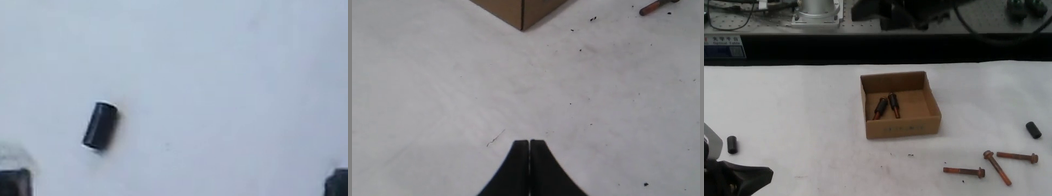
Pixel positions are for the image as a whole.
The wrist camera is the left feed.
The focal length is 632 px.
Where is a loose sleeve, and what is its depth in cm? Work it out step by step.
Location: (101, 127)
Edge pixels: (94, 149), (110, 105)
Span in the image = √((110 - 94)² + (149 - 105)²) = 47 px
Real span ≈ 3.7 cm
Depth = focal length × real span / span in the image = 632 × 3.7 / 47 = 49.8 cm
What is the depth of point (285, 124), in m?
0.429
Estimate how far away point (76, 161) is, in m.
0.506
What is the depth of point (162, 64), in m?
0.507
